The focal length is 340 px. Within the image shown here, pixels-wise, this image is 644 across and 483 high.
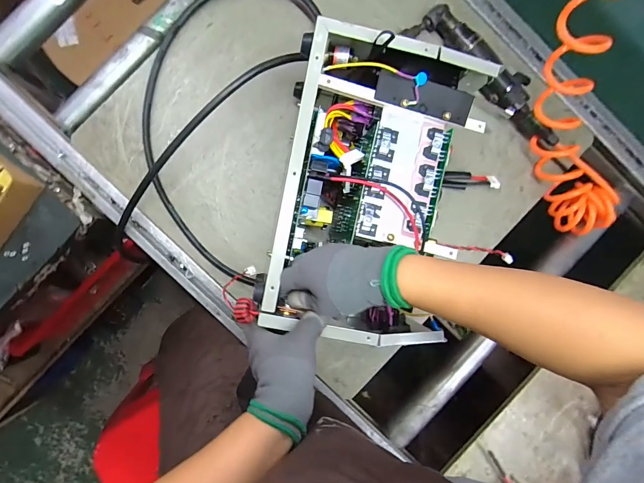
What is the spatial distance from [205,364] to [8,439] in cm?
129.6

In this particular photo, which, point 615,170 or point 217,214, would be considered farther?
point 615,170

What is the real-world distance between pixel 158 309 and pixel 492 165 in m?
1.149

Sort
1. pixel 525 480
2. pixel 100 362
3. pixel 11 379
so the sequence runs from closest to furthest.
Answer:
1. pixel 525 480
2. pixel 11 379
3. pixel 100 362

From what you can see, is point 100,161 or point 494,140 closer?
point 100,161

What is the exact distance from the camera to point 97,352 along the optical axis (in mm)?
1179

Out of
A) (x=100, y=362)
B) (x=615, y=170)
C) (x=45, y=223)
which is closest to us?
(x=45, y=223)

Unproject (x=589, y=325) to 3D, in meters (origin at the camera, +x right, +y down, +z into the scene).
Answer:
(0.170, 0.055, 0.229)

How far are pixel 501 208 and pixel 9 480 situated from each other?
1820mm

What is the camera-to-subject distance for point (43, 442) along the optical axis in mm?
1160

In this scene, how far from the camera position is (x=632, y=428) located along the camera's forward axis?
20.2 cm

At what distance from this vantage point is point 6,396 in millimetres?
840

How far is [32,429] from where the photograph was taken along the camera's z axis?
3.781ft

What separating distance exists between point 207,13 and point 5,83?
13.09 inches

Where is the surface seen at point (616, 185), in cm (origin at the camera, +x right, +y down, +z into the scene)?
(50.5, -9.5, 62.9)

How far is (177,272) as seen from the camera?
524 mm

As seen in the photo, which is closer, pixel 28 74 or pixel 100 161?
pixel 100 161

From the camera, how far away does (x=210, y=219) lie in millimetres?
527

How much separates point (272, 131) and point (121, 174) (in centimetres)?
24.1

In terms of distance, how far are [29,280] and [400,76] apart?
0.580 meters

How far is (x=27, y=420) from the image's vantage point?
114.5cm

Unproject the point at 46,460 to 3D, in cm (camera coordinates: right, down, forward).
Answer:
(-101.6, 80.6, 116.1)

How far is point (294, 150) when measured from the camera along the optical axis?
1.262ft
